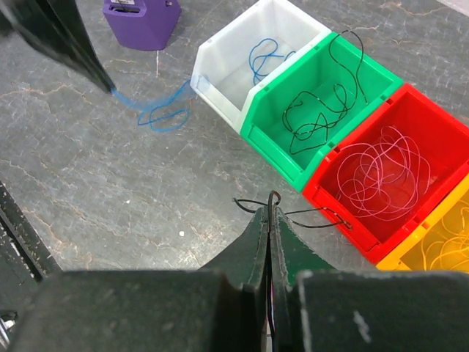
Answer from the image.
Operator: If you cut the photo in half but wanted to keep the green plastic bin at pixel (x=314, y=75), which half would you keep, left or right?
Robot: right
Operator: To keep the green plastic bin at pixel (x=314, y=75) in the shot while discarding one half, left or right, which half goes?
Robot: left
